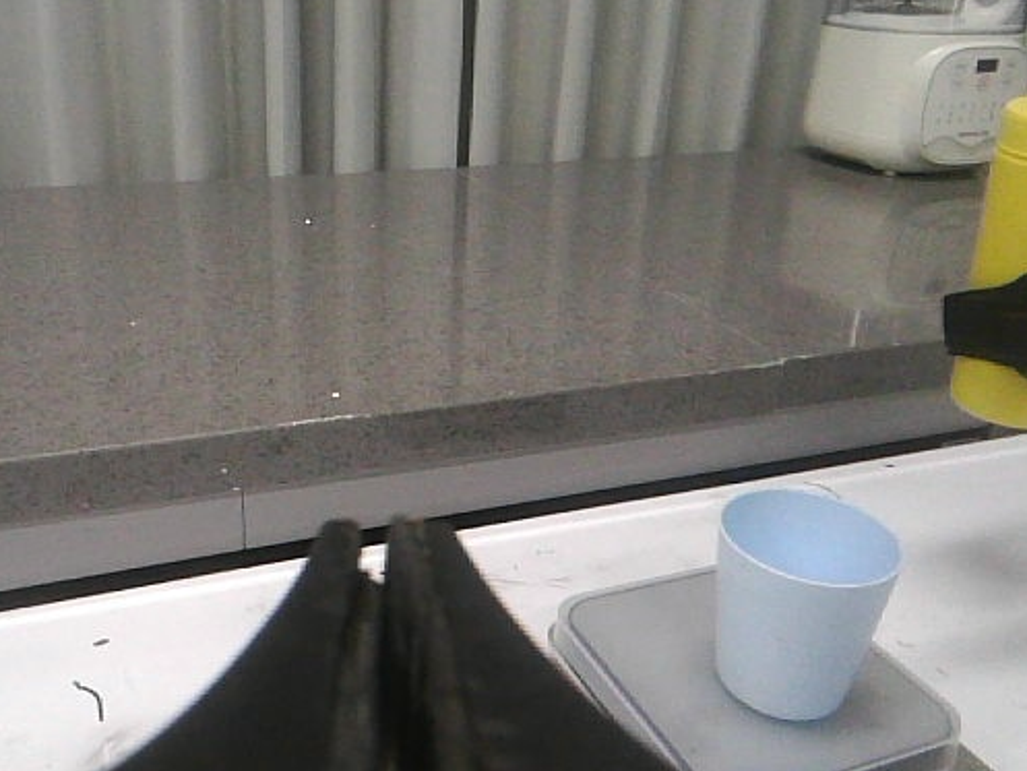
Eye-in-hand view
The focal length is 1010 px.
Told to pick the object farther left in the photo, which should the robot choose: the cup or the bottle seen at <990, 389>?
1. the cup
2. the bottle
1. the cup
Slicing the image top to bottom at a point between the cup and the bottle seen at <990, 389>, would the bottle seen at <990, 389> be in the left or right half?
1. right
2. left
1. right
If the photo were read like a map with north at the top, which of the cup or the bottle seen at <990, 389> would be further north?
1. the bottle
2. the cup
1. the bottle
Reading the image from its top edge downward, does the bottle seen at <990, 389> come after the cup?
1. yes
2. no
2. no
